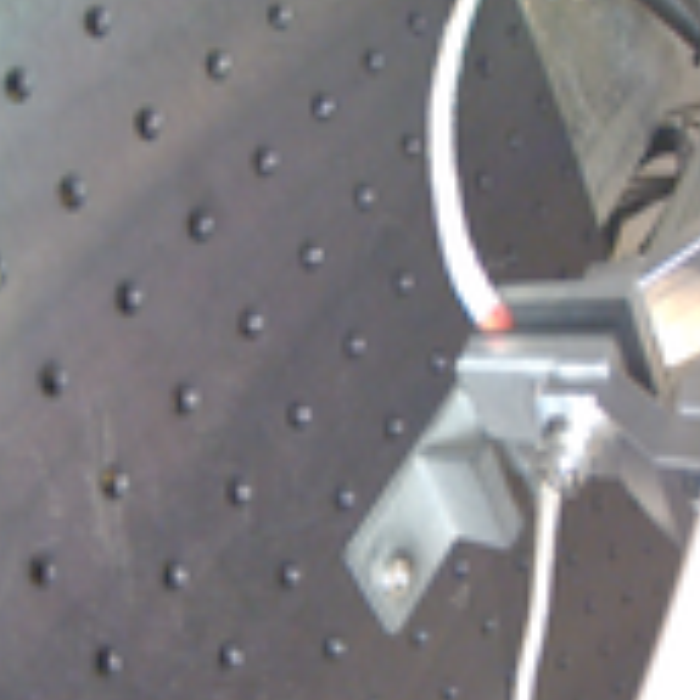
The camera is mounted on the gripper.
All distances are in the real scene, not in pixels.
point (416, 696) to point (289, 185) straight line: 13.6 centimeters.
point (289, 185) depth value: 18.4 centimeters.
point-to-point distance point (118, 642)–point (197, 106): 10.9 centimeters.
sensor-to-point (416, 696) distance: 21.0 centimeters.
camera-to-point (611, 514) distance: 28.3 centimeters.
lens-to-point (350, 490) distance: 19.5 centimeters.
point (197, 106) z-depth: 16.8 centimeters.
